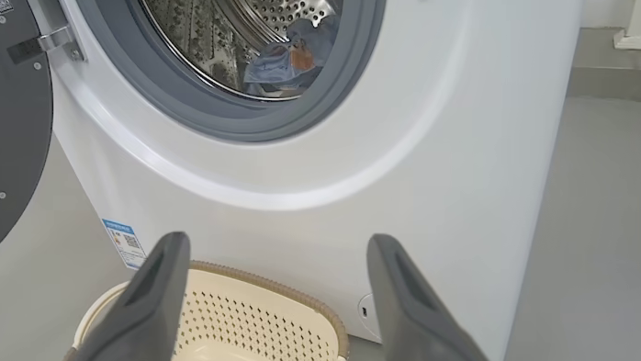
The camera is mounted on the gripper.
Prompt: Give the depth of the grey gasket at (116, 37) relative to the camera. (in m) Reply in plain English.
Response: The depth of the grey gasket at (116, 37) is 0.440 m.

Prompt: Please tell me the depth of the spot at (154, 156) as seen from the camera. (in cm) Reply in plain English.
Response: The estimated depth of the spot at (154, 156) from the camera is 51.6 cm.

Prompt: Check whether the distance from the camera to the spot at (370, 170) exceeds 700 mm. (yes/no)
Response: No.

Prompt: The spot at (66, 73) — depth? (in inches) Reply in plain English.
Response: The distance between the lens and the spot at (66, 73) is 18.8 in.

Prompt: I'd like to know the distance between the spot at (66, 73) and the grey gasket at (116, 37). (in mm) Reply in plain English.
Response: The distance from the spot at (66, 73) to the grey gasket at (116, 37) is 91 mm.

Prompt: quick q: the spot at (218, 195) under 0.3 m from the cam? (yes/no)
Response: No.

